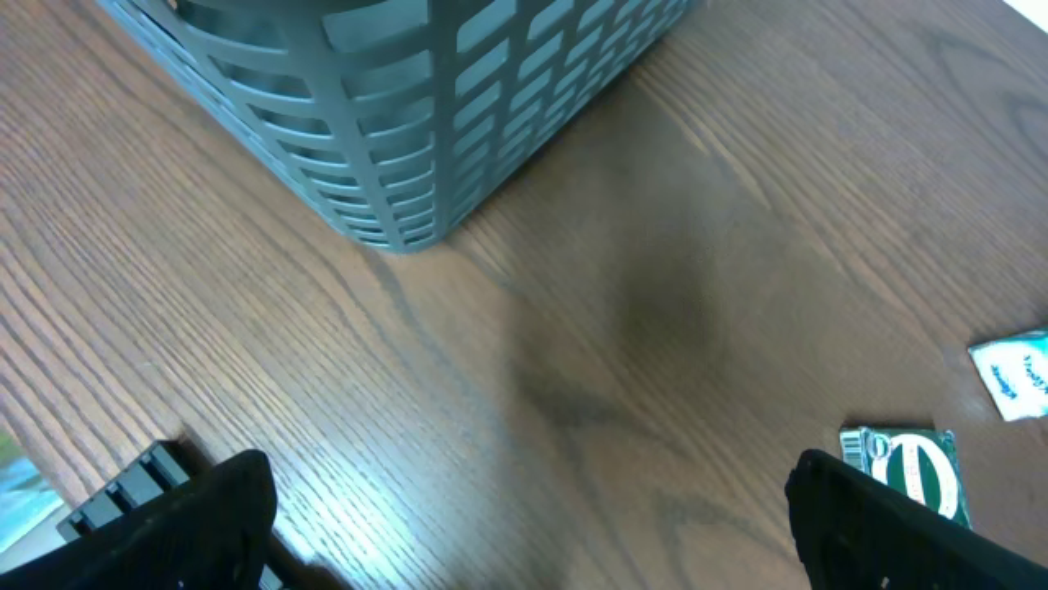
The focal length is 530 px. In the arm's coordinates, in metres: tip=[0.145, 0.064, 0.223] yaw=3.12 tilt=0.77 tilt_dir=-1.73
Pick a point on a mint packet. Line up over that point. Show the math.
Mint packet: pixel (1009, 359)
Where the gripper would land: (473, 470)
Error right in the image ~ 0.358 m
Error up in the image ~ 0.073 m
Image right, in the arm's axes = (cos(yaw), sin(yaw)) = (cos(3.12), sin(3.12)) = (-1.000, 0.022)
Image up, in the arm's axes = (-sin(yaw), cos(yaw)) = (-0.022, -1.000)
Move = error right * image right + error up * image up = 0.358 * (-1.000, 0.022) + 0.073 * (-0.022, -1.000) = (-0.360, -0.065) m
Goal = tip + move = (0.145, 0.064) + (-0.360, -0.065) = (-0.215, -0.001) m
Length of the move = sqrt((-0.360)**2 + (-0.065)**2) = 0.366 m
Lined up to begin with (within 0.02 m)? 0.366 >= 0.02, so no
